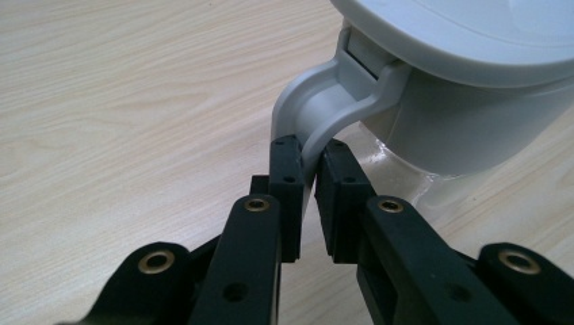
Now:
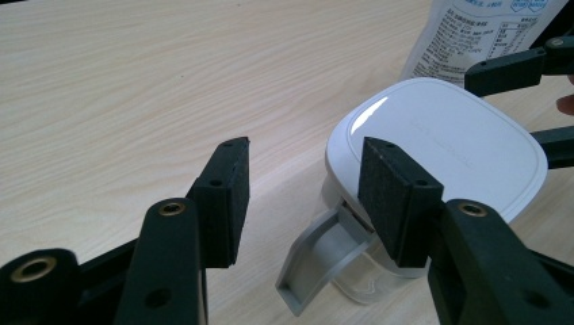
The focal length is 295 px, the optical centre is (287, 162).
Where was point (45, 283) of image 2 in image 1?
on the gripper
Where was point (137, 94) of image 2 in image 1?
[162, 20]
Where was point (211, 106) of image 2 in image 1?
[237, 32]
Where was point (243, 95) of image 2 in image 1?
[273, 23]
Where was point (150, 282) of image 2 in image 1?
on the gripper
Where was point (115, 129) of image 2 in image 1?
[135, 50]
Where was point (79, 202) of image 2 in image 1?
[89, 114]
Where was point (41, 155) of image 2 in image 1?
[61, 70]
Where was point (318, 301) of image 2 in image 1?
hidden
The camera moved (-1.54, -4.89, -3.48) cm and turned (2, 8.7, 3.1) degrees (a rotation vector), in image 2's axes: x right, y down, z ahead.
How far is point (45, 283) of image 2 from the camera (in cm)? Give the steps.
Match in image 1: it moves with the camera, so can't triangulate
Depth ~ 5.5 cm
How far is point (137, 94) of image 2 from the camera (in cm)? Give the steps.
Match in image 1: (162, 20)
Lens distortion: small
Corrected for the turn = (162, 20) rotated by (-2, -8.7, -3.1) degrees = (100, 30)
Shift in y = 30 - 94 = -64 px
Pixels from centre = 30 - 162 = -132 px
Depth = (focal length * move down - pixels from centre * move ahead) / shift = (295 * (-4.89) - (-132) * (-3.48)) / (-64) = (-1442.55 - 459.36) / (-64) = -1901.91 / (-64) = 29.7 cm
